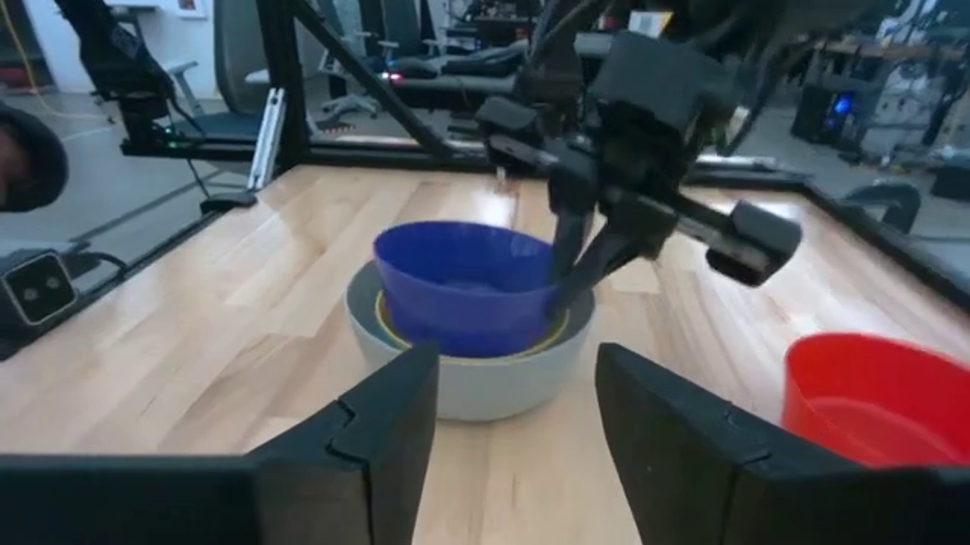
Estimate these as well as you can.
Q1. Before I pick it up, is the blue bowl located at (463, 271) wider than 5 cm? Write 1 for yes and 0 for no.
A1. 1

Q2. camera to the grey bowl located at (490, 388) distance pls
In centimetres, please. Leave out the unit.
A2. 27.5

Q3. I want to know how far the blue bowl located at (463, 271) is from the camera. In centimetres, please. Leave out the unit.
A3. 35.9

